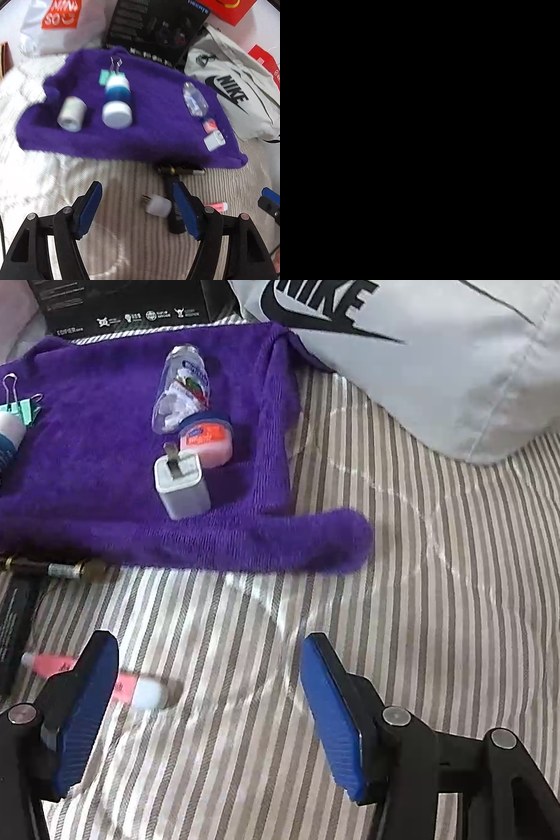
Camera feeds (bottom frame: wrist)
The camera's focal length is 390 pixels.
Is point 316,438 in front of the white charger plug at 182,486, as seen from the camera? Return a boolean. false
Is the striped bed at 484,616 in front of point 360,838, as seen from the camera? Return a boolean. false
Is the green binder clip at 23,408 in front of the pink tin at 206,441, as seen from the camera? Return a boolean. false
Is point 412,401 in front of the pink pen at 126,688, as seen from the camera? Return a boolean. false
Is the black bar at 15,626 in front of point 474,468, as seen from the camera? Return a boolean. true
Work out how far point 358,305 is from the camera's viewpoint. 0.206 m
